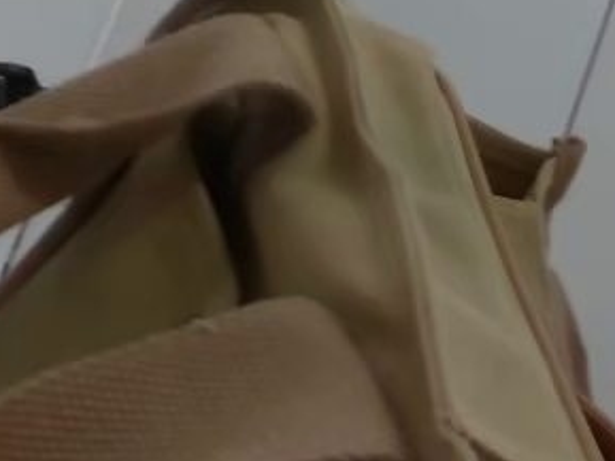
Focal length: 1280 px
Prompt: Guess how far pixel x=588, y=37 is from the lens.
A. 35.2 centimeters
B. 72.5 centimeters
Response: B

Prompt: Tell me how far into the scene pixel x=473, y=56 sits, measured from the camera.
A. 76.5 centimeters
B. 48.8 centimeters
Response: A

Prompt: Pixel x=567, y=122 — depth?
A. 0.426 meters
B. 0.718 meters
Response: B

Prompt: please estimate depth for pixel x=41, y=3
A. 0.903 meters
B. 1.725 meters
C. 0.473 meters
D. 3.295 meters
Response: A

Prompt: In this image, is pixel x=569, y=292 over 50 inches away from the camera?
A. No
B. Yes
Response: A

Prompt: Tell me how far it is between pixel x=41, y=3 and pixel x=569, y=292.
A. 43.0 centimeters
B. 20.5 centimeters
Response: A

